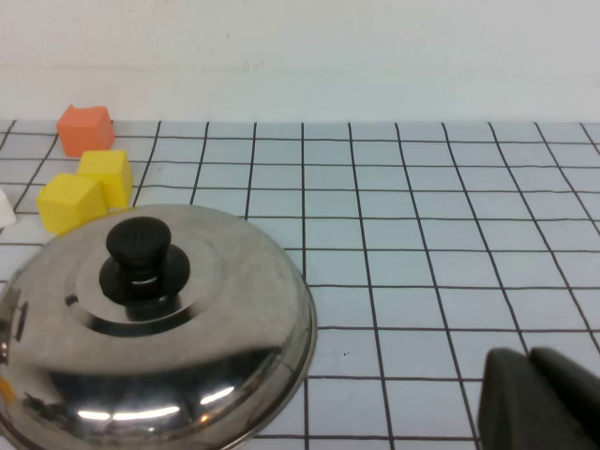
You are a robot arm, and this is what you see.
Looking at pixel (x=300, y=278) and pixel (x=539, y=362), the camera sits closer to pixel (x=539, y=362).
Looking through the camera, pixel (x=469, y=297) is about 446 millimetres away.
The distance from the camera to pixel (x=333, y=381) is 383 millimetres.
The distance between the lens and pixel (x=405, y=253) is 481 millimetres.
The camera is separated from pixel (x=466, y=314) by 433 millimetres.
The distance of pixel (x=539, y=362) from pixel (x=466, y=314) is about 338 millimetres.
